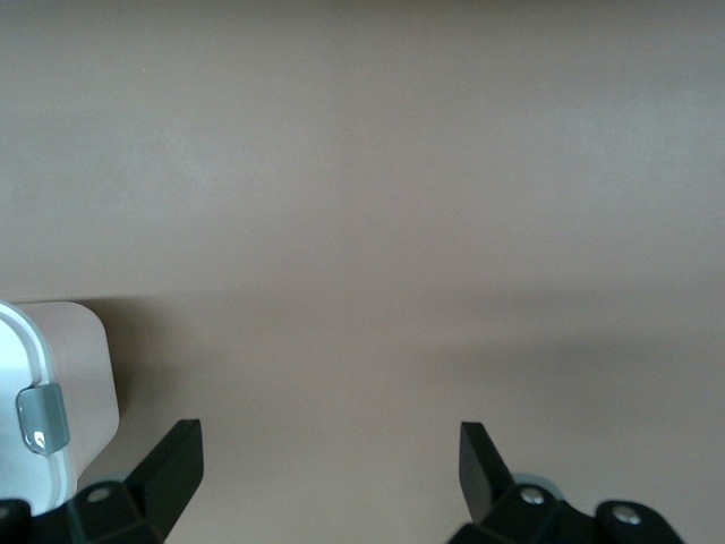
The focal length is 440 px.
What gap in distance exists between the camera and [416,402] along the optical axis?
0.565m

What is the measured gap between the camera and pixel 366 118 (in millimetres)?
514

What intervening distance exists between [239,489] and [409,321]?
1.056 ft

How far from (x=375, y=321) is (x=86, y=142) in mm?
409

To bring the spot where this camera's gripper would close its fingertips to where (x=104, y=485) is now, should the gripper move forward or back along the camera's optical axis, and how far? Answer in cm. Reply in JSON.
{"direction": "back", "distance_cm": 4.0}

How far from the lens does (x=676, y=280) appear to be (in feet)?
1.773

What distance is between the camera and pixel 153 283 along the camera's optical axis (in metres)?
0.543

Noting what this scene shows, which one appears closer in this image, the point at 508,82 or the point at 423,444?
the point at 508,82

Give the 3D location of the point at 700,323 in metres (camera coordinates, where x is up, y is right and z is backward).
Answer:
(-0.063, 0.423, -0.548)

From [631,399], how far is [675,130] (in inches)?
13.25

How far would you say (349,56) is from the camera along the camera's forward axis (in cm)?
50.4

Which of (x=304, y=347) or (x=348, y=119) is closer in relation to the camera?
(x=348, y=119)

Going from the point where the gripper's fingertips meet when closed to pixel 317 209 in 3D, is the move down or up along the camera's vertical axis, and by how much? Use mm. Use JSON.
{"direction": "up", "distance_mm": 138}

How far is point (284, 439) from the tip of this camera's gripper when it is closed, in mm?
448

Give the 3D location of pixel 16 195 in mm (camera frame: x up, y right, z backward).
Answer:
(95, -424, -528)

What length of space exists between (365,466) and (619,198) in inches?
18.30

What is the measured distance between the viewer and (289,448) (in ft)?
1.885

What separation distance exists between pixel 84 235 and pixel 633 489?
2.564 feet

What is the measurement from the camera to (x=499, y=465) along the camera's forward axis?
118mm

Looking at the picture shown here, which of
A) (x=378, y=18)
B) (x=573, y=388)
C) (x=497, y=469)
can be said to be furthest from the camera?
(x=573, y=388)

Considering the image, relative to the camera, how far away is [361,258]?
21.19 inches

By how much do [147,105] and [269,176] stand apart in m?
0.163

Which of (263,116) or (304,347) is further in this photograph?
(304,347)

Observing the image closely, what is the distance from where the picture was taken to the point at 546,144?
518 mm

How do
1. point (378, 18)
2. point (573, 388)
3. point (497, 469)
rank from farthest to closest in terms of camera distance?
point (573, 388), point (378, 18), point (497, 469)

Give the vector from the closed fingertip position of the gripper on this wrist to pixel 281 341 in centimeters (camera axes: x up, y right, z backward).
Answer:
(-2.6, -9.5, -39.0)

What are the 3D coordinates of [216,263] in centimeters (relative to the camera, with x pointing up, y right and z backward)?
(1.3, -18.3, -54.0)
